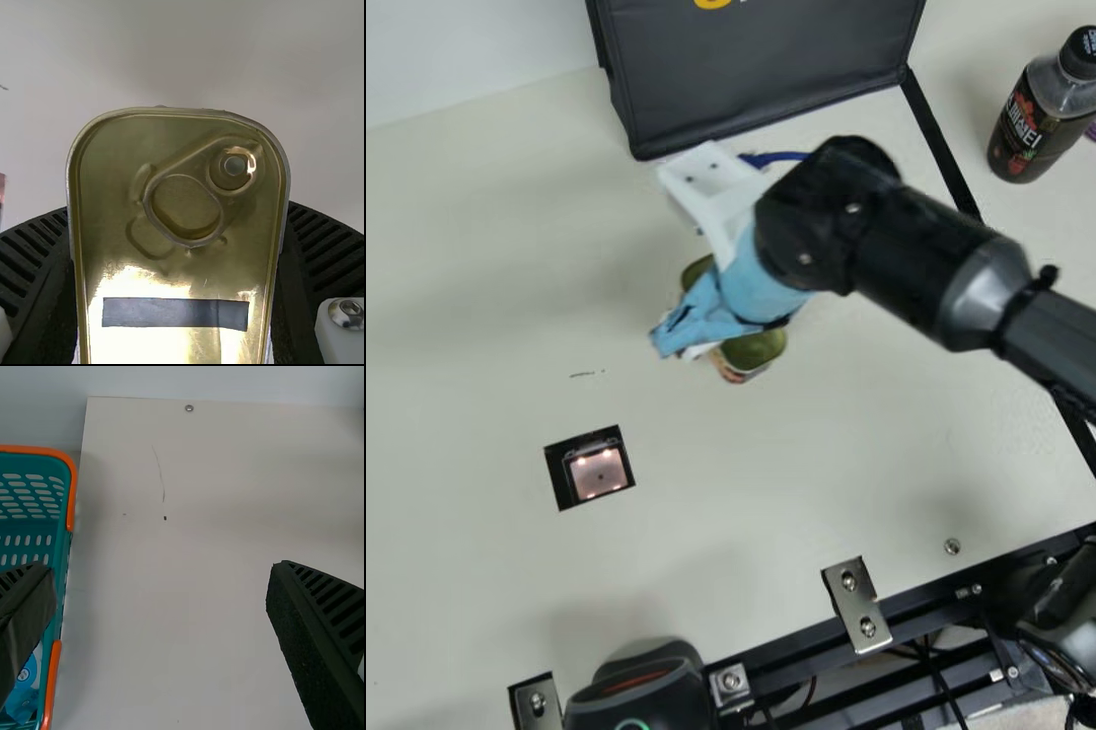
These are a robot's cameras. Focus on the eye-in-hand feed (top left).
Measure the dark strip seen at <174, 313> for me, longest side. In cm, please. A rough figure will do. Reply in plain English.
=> Around 4 cm, longest side.
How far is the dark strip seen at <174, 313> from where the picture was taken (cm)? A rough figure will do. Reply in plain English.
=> Approximately 9 cm.
